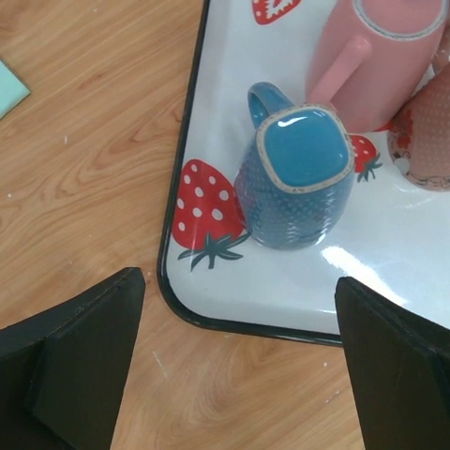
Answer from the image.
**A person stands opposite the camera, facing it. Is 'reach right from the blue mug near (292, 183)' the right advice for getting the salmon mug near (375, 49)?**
no

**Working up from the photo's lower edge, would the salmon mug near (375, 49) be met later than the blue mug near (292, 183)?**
yes

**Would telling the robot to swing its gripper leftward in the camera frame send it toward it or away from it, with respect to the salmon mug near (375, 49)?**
away from it

